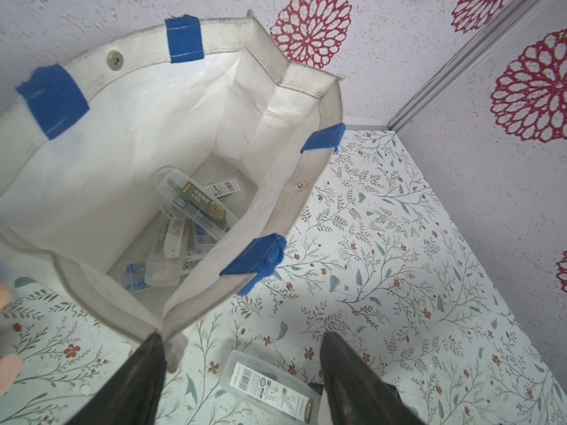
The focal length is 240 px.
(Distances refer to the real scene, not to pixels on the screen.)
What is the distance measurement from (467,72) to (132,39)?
0.799m

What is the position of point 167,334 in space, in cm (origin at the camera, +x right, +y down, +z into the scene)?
(-5.3, 5.2, 10.1)

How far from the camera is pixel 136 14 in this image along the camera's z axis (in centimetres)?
30.5

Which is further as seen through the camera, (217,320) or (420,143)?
(420,143)

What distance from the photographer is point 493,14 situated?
603 millimetres

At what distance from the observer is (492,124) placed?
0.670 metres

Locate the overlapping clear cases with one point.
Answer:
[183, 225]

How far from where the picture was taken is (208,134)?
0.366m

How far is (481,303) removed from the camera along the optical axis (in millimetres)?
568

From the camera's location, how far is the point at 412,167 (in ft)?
2.291

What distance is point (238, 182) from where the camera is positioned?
1.421 feet

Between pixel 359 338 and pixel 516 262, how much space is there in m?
0.504

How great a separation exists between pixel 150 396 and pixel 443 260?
0.639 metres

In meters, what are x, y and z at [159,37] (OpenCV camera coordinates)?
(-0.113, -0.149, 0.200)

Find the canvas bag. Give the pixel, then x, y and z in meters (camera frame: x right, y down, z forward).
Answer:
(92, 165), at (-0.176, -0.040, 0.194)

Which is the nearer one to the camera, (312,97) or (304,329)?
(312,97)

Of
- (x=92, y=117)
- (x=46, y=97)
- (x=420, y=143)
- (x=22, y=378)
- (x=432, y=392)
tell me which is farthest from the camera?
(x=420, y=143)

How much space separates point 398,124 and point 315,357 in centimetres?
73.1

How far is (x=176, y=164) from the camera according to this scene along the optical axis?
34.3cm
